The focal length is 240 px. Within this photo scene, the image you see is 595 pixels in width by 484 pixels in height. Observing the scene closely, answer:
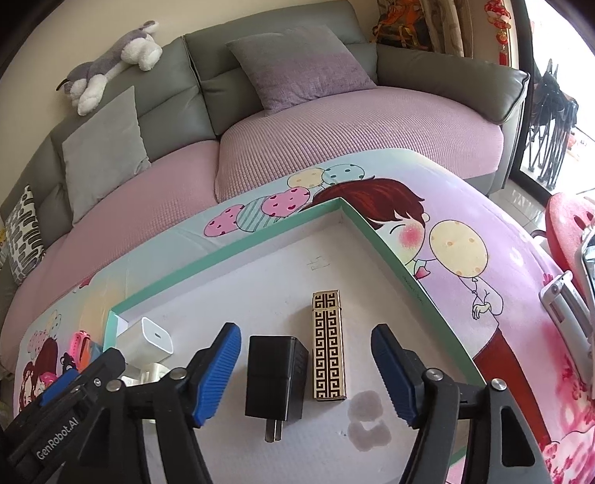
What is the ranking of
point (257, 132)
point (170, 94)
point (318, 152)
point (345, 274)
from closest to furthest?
point (345, 274)
point (318, 152)
point (257, 132)
point (170, 94)

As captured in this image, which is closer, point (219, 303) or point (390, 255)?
point (390, 255)

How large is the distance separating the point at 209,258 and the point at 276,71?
2.246 feet

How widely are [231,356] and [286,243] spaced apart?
148 millimetres

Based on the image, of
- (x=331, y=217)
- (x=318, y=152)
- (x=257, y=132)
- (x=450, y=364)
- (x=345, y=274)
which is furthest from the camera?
(x=257, y=132)

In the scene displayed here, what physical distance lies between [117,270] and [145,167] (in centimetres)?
49.7

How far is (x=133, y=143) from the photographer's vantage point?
62.1 centimetres

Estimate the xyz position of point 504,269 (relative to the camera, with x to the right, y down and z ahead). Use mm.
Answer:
(182, 19, 150)

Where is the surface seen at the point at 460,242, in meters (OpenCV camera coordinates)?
(0.150, -0.003, 0.182)

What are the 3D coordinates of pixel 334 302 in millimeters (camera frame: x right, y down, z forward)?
(27, 43, 166)

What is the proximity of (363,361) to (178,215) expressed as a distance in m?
0.392

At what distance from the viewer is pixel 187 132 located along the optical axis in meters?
0.748

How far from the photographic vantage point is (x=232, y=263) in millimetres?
228

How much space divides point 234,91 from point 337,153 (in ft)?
1.907

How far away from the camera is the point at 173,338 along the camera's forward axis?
0.193m

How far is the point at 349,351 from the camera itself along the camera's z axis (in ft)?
0.498

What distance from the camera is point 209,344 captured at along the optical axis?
182 mm

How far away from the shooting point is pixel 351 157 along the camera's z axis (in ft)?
1.121

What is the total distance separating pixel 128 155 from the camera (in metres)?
0.614

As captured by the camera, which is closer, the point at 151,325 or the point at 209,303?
the point at 151,325

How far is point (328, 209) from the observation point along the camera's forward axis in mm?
227

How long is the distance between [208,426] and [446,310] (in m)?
0.202

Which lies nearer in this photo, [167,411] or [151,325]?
[167,411]
